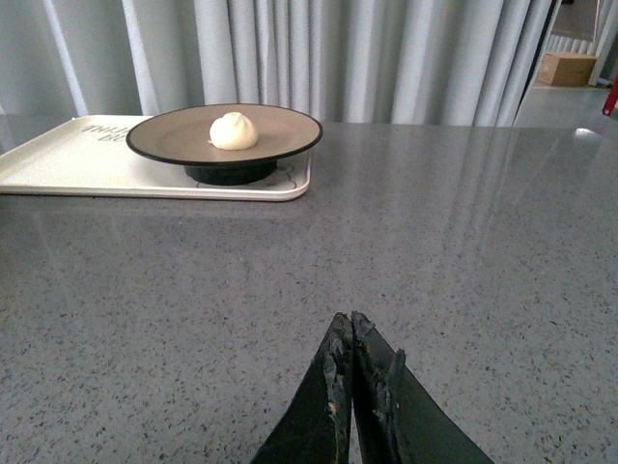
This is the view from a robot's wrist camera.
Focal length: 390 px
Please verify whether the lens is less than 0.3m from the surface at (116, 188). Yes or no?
No.
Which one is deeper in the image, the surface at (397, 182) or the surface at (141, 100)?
I'd go with the surface at (141, 100).
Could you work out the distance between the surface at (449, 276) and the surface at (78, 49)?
Roughly 0.656m.
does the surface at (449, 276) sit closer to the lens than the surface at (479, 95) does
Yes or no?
Yes.
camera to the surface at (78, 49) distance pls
I'd say 0.607m.
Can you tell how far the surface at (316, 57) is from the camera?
About 0.621m from the camera.
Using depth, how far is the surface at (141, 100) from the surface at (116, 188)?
Looks like 0.320m.
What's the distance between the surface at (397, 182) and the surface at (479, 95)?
I get 0.333m.
